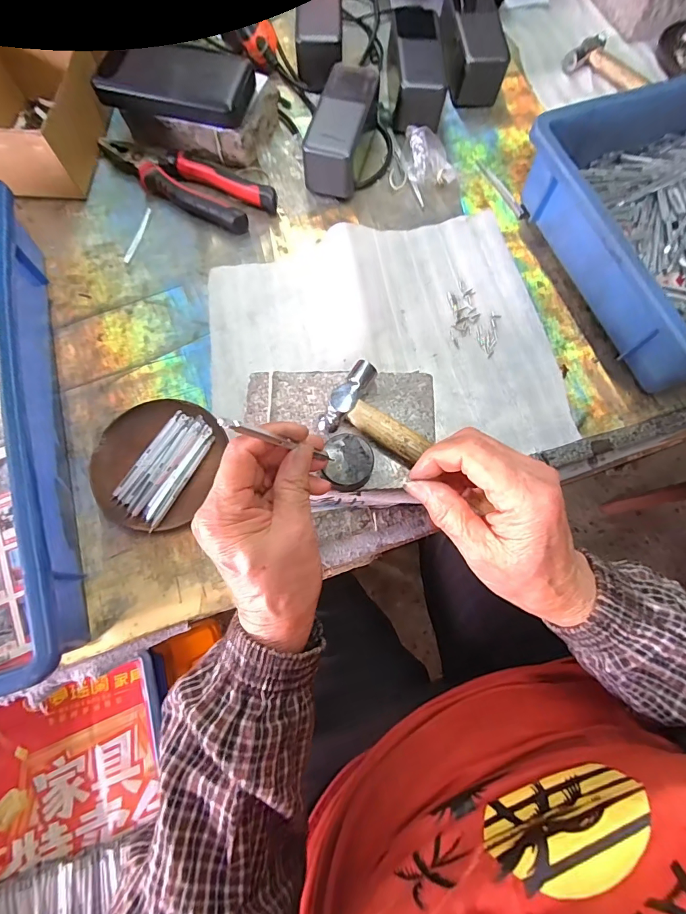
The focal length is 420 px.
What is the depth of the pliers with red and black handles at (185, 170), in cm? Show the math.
Endpoints: (97, 144), (276, 214)
True size ≈ 21.0 cm
Size in pixels = √((276 - 97)² + (214 - 144)²) = 192 px
Distance from the camera = focal length × true size / size in pixels = 420 × 21.0 / 192 = 45.9 cm
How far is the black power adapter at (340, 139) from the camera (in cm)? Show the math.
Endpoints: (359, 66), (319, 196)
True size ≈ 14.9 cm
Size in pixels = √((359 - 319)² + (196 - 66)²) = 136 px
Distance from the camera = focal length × true size / size in pixels = 420 × 14.9 / 136 = 46.0 cm
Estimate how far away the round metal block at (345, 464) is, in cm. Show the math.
Endpoints: (347, 429), (347, 492)
True size ≈ 4.5 cm
Size in pixels = 492 - 429 = 63 px
Distance from the camera = focal length × true size / size in pixels = 420 × 4.5 / 63 = 30.0 cm
